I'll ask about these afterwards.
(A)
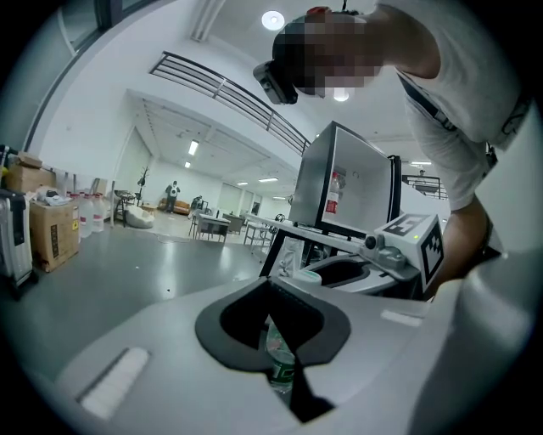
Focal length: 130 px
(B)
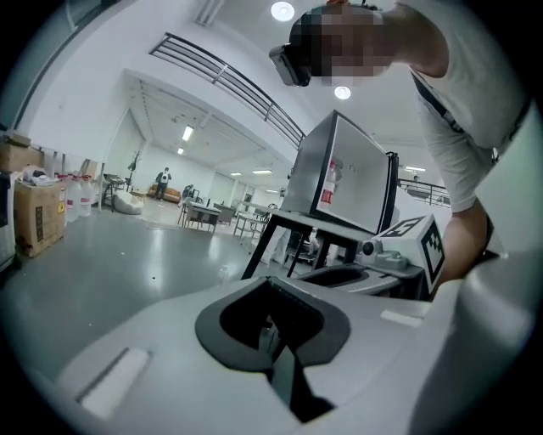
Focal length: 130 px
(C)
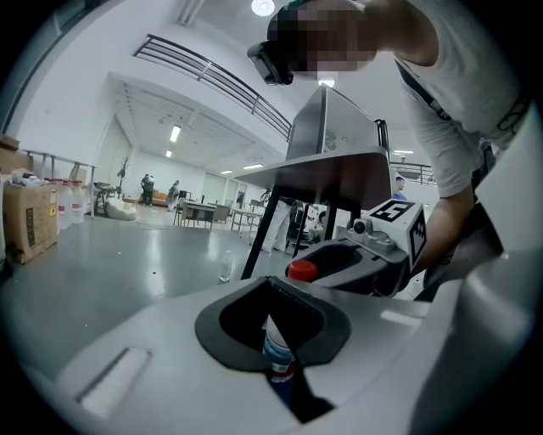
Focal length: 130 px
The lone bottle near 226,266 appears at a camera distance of 0.90 m.
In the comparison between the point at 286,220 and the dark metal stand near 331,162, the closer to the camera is the dark metal stand near 331,162.
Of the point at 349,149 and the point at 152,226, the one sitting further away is the point at 152,226.
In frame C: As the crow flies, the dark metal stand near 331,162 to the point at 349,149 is 0.06 m.
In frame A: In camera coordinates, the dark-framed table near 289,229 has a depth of 0.38 m.
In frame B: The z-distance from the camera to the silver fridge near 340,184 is 0.68 m.
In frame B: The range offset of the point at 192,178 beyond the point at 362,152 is 5.56 m.
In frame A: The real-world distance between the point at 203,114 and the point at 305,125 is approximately 3.84 m.
